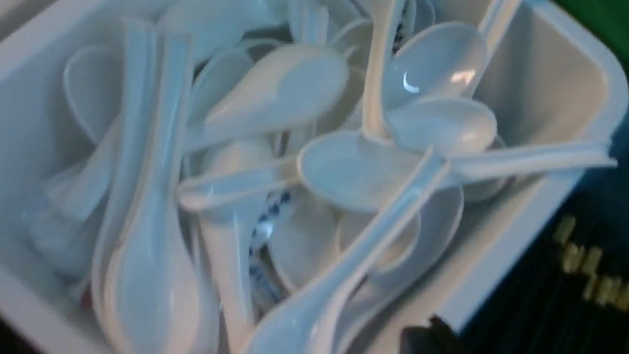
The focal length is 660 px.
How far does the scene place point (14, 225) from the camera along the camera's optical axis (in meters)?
0.29

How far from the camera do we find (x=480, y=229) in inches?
12.14

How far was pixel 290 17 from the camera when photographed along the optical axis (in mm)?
326

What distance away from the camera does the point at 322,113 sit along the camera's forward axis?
0.975ft

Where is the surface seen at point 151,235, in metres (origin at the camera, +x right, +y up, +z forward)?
(-0.067, -0.024, 0.270)

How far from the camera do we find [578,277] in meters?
0.38

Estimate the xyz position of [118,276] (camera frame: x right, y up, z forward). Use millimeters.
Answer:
(-79, -40, 262)

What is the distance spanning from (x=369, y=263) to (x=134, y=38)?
0.443 feet

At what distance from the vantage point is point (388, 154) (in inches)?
11.52

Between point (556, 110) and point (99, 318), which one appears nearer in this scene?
point (99, 318)

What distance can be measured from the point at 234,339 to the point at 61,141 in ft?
0.41

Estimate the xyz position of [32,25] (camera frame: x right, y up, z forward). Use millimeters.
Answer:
(-115, 62, 271)

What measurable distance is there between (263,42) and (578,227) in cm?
21.1

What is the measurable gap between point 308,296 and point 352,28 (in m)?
0.14

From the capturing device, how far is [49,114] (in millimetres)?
295

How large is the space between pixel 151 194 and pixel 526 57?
20.5 cm

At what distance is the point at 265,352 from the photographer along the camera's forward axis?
0.869 feet

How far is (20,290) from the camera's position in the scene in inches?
9.75

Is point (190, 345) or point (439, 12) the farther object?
point (439, 12)

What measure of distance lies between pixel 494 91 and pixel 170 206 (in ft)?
0.64
